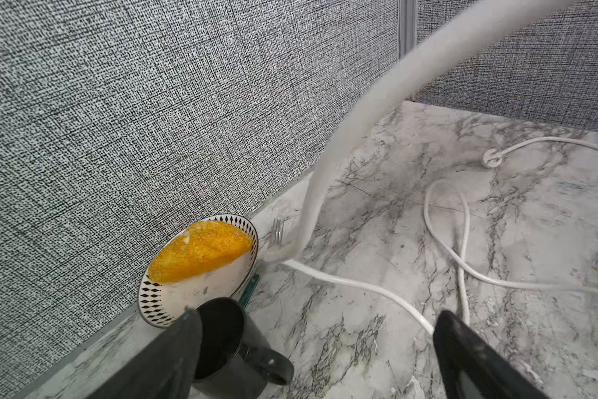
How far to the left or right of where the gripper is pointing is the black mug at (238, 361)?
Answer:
0.074 m to the left
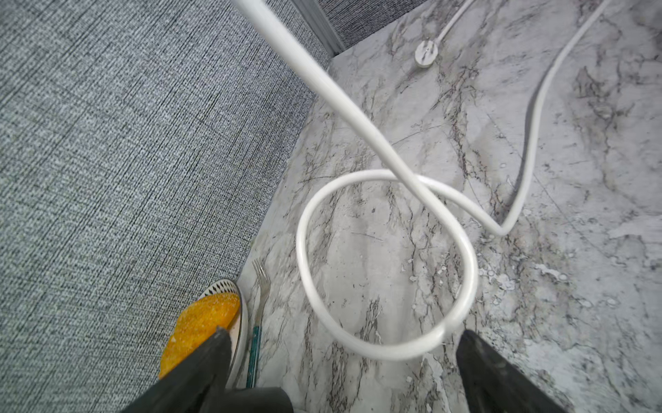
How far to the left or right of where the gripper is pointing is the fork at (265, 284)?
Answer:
0.123 m to the left
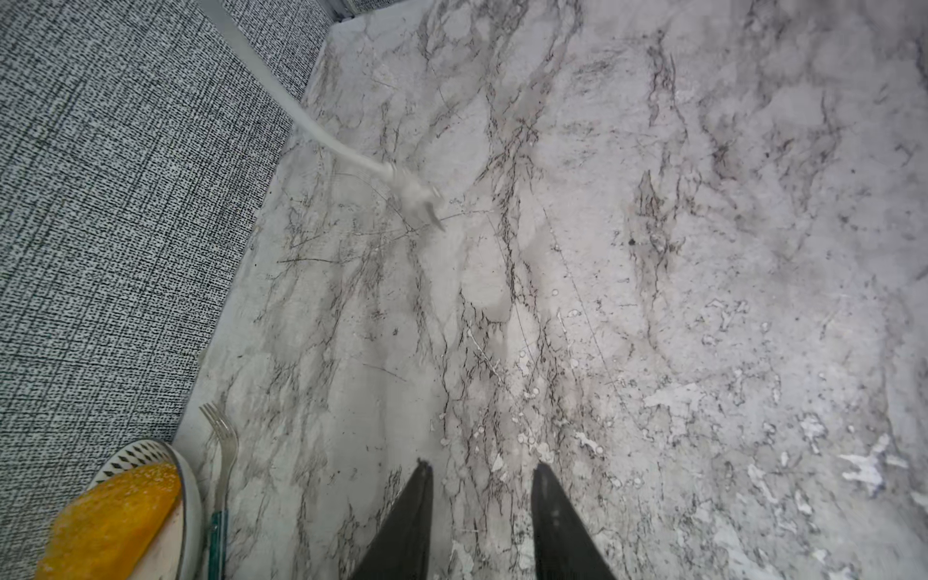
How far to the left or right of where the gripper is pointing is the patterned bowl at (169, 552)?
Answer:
0.307 m to the left
